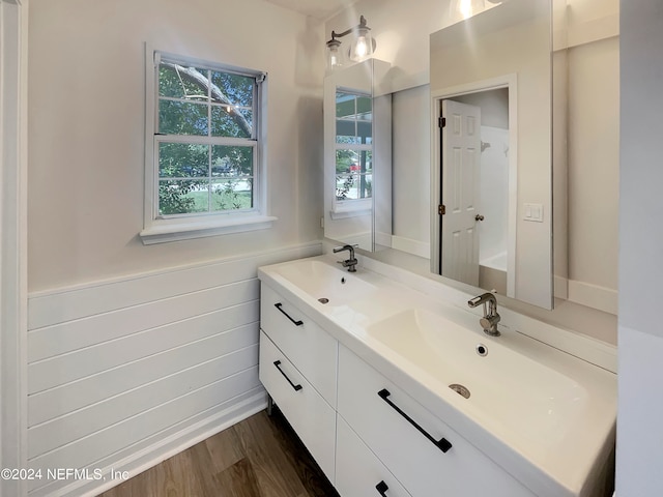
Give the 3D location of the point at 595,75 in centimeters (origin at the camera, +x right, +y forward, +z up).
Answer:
(79, 102, 52)

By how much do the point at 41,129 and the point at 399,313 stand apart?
1632 mm

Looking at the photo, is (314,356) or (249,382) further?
(249,382)

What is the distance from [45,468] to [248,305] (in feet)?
3.67

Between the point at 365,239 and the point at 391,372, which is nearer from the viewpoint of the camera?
the point at 391,372

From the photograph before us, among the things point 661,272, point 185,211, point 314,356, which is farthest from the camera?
point 185,211

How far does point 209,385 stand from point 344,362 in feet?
3.52

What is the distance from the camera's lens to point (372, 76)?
1.80 metres

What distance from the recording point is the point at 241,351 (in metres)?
2.04

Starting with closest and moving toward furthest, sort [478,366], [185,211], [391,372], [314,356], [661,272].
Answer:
[661,272] < [391,372] < [478,366] < [314,356] < [185,211]

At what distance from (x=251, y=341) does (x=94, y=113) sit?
1.40m

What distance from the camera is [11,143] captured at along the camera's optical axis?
122cm

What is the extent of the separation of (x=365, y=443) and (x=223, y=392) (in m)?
1.13

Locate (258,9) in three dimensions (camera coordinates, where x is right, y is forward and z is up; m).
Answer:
(-0.41, 1.91, 1.34)

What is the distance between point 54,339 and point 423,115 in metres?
1.89

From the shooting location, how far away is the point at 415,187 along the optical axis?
1627 mm

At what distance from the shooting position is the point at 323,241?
2.37 m

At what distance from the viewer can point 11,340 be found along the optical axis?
127cm

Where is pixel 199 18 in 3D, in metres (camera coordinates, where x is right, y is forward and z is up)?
(-0.67, 1.71, 1.16)

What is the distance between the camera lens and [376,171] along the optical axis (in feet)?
5.98

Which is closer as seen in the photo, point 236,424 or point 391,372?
point 391,372

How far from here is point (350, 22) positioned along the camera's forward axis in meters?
1.97

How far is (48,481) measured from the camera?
149cm
